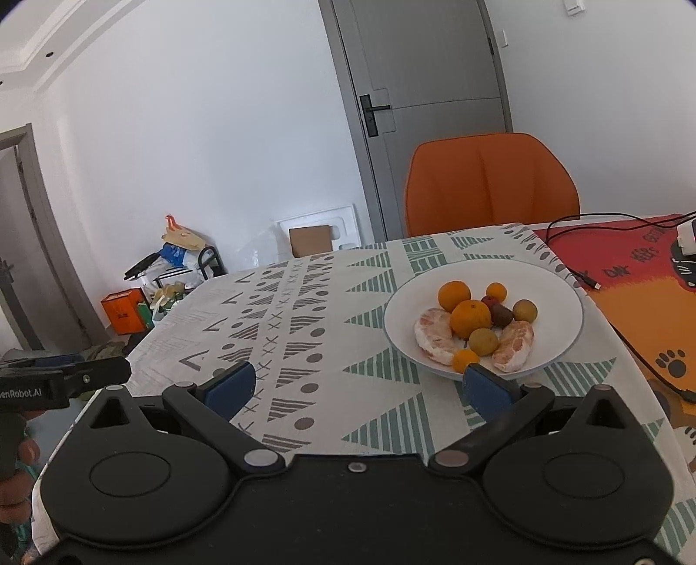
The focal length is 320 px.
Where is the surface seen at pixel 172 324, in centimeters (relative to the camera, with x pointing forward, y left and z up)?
(51.2, 33.0, -6.6)

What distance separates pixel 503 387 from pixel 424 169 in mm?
759

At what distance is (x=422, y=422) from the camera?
24.9 centimetres

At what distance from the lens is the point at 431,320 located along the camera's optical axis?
1.083 feet

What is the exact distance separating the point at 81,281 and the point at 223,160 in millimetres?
1643

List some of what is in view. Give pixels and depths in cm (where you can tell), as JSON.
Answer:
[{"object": "black cable", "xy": [586, 280]}, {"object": "orange box", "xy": [125, 310], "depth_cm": 204.8}]

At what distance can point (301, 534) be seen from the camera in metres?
0.04

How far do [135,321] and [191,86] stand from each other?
1.74 meters

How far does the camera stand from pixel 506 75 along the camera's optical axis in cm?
130.8

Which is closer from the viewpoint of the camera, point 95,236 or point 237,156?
point 237,156

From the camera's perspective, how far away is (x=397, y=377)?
30.1cm

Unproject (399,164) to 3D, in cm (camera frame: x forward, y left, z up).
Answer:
(164.6, -22.6, 65.7)

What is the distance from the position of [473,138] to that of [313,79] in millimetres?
1106

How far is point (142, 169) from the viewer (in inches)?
66.98

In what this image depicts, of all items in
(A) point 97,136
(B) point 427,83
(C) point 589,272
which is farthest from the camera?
(A) point 97,136

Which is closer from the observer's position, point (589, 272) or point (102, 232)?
point (589, 272)

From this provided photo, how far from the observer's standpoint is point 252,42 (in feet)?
4.42

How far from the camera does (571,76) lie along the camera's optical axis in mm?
781
